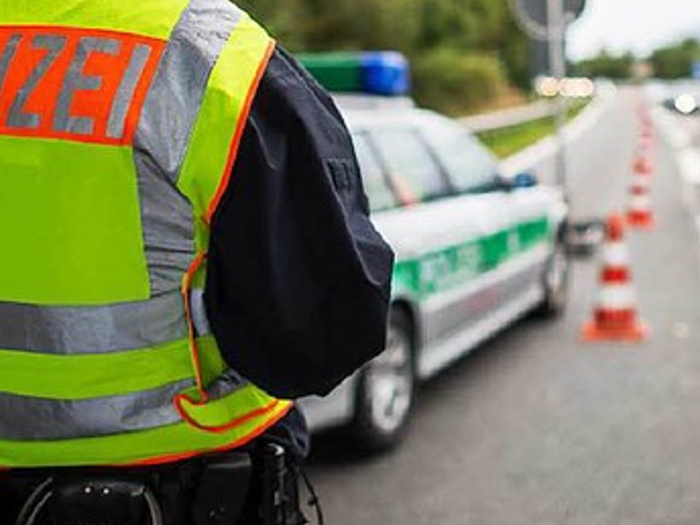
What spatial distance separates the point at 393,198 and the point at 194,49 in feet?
11.7

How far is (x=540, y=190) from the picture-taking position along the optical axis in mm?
6981

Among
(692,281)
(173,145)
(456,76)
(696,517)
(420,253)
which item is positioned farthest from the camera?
(456,76)

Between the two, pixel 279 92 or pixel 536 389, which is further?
pixel 536 389

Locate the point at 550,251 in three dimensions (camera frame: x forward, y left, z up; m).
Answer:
(6.96, -1.27, 0.07)

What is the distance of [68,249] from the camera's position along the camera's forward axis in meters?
1.48

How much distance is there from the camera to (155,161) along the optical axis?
1.45 metres

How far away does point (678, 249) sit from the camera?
995cm

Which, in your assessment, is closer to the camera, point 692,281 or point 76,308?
point 76,308

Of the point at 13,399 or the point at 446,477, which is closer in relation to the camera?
the point at 13,399

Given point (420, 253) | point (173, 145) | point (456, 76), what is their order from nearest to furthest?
point (173, 145), point (420, 253), point (456, 76)

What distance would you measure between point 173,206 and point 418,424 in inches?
146

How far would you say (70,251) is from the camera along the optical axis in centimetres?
148

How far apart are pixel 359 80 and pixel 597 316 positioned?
2130 millimetres

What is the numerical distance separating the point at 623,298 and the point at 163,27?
18.4 ft

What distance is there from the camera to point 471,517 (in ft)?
12.9

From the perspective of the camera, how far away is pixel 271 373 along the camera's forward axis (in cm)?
151

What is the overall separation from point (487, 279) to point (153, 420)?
4433 mm

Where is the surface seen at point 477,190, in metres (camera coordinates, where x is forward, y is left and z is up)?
(5.94, -0.68, 0.39)

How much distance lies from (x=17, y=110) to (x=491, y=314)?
4.74m

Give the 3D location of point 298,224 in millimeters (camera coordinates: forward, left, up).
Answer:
(1464, 68, 50)

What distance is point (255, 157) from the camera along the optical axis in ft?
4.72

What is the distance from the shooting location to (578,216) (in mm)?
12776
